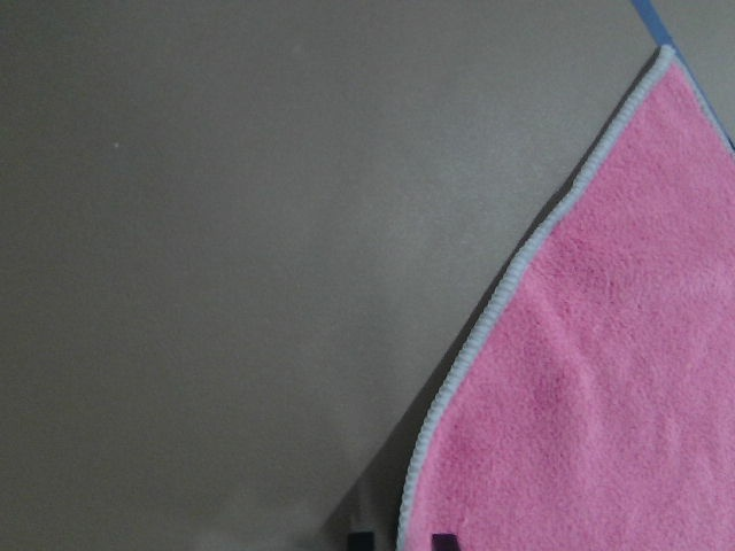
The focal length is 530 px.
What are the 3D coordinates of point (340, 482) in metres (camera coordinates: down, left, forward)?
(0.063, 0.008, 0.164)

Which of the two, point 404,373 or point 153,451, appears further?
point 404,373

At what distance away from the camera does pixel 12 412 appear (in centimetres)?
12.7

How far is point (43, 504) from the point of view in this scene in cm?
13.0

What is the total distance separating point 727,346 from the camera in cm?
24.4

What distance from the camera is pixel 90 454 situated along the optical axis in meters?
0.134

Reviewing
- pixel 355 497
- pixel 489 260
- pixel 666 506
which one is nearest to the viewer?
pixel 355 497

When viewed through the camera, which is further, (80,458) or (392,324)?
(392,324)

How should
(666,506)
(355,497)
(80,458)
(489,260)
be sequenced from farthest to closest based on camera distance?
(666,506), (489,260), (355,497), (80,458)

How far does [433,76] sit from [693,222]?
0.142 metres

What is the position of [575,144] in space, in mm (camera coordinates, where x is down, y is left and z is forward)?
(-52, -81, 208)

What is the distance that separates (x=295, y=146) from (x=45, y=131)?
2.52 inches

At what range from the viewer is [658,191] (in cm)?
22.7

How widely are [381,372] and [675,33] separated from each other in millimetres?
202

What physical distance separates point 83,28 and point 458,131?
0.378 ft

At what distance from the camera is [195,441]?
14.6 centimetres

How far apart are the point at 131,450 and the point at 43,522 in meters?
0.025

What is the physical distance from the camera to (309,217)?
160 millimetres

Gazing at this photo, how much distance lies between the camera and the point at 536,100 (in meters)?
0.199

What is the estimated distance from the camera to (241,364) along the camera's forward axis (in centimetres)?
15.1

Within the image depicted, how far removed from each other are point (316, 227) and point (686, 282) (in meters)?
0.170

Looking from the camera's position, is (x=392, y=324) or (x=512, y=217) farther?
(x=512, y=217)

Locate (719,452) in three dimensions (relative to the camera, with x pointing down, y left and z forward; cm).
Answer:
(7.9, -15.9, 24.0)
